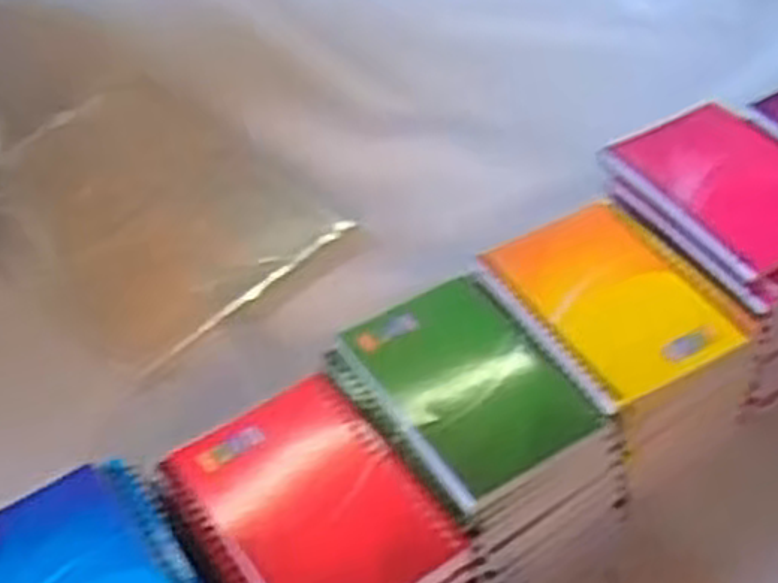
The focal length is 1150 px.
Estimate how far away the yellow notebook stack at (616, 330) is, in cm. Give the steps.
Endpoints: (556, 220), (713, 422)
Real size ≈ 13.7 cm
Size in pixels = √((713 − 556)² + (422 − 220)²) = 256 px
Distance from the camera = focal length × real size / size in pixels = 1150 × 13.7 / 256 = 61.5 cm
